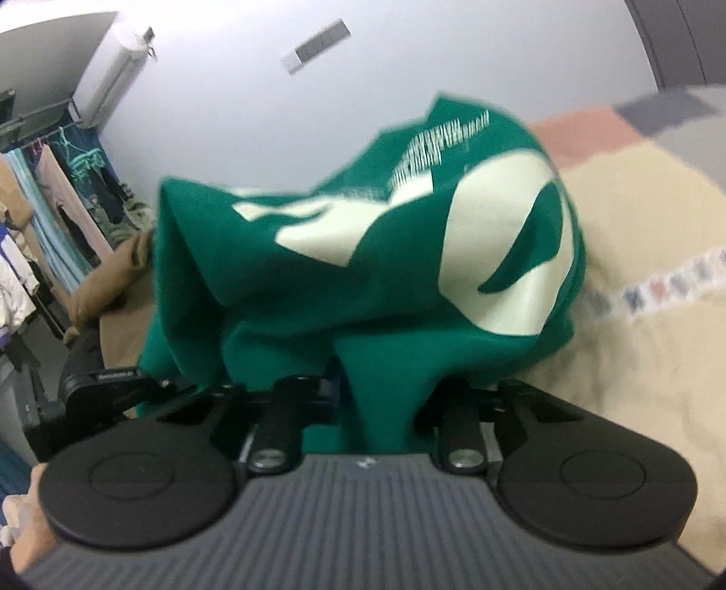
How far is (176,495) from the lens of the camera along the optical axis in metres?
0.04

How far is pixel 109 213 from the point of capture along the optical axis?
139.0 centimetres

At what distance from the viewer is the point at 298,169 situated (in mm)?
1612

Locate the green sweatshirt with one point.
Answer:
[363, 282]

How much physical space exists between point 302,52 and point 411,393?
1.60 metres

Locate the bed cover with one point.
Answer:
(635, 282)

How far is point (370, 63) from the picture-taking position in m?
1.24

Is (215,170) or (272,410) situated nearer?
(272,410)

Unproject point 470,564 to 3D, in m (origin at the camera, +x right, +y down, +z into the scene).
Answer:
(0.013, 0.038, 0.032)

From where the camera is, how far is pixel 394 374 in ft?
0.31

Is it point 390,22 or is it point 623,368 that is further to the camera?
point 390,22

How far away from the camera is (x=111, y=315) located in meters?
0.46

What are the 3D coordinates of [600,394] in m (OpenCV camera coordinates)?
(0.106, 0.051, 0.124)

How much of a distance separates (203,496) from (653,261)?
23.9 centimetres

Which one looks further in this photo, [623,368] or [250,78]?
[250,78]

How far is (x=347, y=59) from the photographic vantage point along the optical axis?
1241mm

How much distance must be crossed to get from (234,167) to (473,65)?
51.04 inches

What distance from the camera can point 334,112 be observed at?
1405 millimetres

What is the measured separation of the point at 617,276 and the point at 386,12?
145.8 cm
